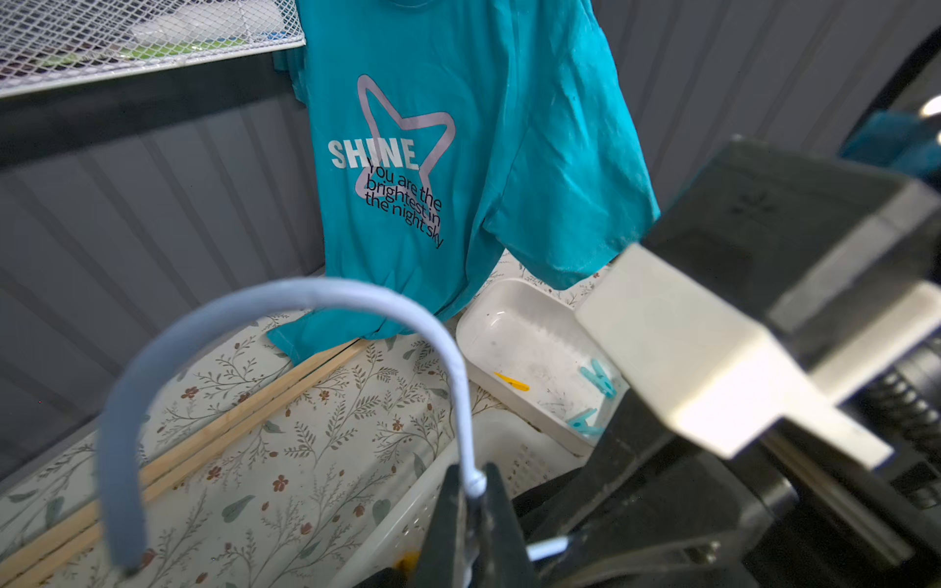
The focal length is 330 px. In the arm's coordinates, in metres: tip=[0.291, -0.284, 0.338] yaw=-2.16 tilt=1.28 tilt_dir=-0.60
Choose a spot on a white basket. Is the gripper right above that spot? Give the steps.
White basket: pixel (184, 31)
Spot straight below the gripper: (471, 480)
Gap right in the picture: about -0.249 m
Gap up in the picture: about 0.316 m
Picture right, in the arm's axes = (cos(yaw), sin(yaw)) = (cos(-2.16), sin(-2.16)) = (-0.556, -0.831)
Picture up, in the arm's axes = (-sin(yaw), cos(yaw)) = (0.831, -0.556)
Move = gap right * picture right + gap up * picture up = -0.249 * (-0.556, -0.831) + 0.316 * (0.831, -0.556) = (0.401, 0.031) m
New position = tip + move = (0.291, -0.284) + (0.401, 0.031) = (0.692, -0.253) m
Length of the move = sqrt(0.401^2 + 0.031^2) = 0.402 m
Lined up (within 0.02 m)? 0.402 >= 0.02, so no
